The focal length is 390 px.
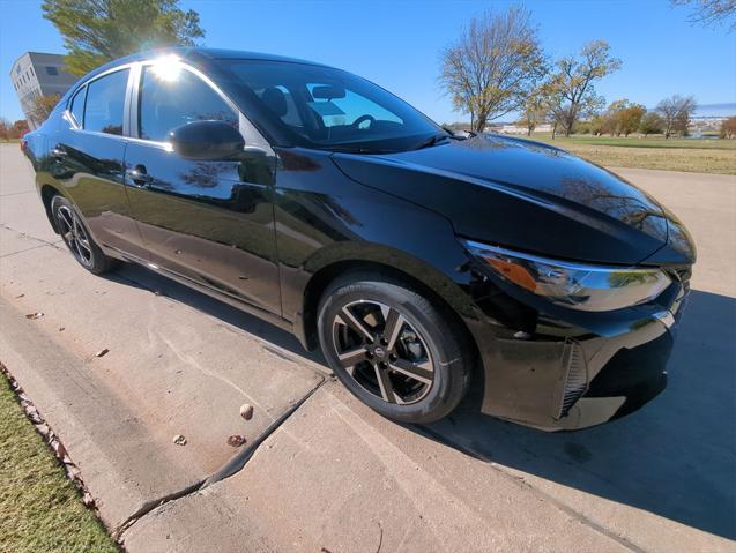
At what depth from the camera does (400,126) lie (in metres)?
2.39

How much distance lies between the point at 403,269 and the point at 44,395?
6.56ft

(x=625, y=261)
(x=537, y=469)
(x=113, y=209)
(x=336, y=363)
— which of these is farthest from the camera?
(x=113, y=209)

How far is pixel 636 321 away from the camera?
132 centimetres

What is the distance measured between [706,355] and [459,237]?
2.01m

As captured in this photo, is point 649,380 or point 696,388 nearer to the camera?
point 649,380

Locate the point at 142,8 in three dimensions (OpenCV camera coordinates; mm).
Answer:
(-14362, -17087, 24547)

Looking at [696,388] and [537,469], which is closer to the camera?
[537,469]

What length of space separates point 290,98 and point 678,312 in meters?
2.11

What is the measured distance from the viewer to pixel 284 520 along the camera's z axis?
1422 millimetres

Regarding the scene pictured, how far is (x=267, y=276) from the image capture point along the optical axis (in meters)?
1.94

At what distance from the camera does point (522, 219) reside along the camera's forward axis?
1.34m

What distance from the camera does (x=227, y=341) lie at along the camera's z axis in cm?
247

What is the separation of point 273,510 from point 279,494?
6 centimetres

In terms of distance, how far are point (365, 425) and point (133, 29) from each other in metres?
32.2

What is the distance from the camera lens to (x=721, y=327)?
2.54 m

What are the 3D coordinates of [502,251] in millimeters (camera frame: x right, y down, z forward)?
(455, -86, 1309)

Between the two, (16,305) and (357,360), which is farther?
(16,305)

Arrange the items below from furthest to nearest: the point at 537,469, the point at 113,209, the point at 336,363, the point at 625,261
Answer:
the point at 113,209 > the point at 336,363 > the point at 537,469 > the point at 625,261

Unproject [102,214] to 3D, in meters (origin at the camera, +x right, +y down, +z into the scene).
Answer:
(-1.98, -0.47, 2.87)

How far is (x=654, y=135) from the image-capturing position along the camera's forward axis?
188ft

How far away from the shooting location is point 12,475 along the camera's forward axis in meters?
1.55

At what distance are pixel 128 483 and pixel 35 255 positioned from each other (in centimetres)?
369
